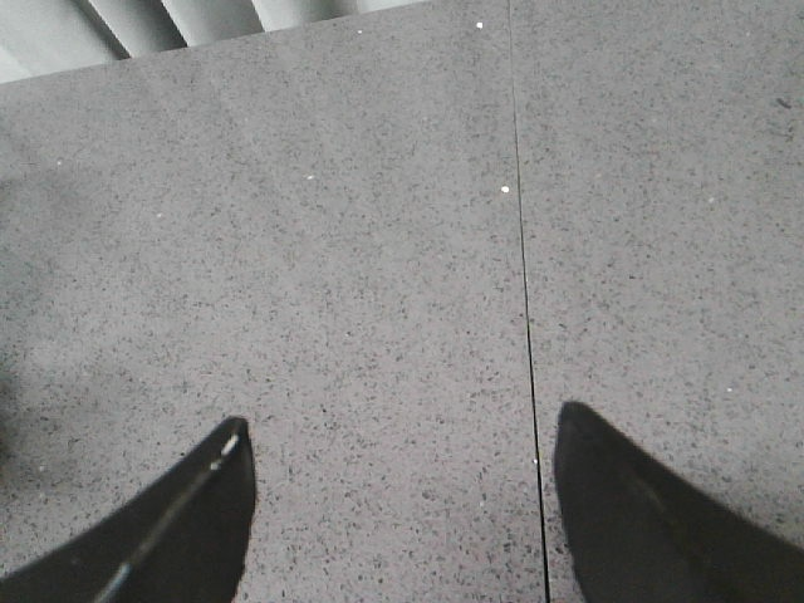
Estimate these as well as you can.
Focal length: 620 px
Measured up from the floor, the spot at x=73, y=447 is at 0.0 cm.
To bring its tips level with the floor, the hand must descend 20.4 cm.
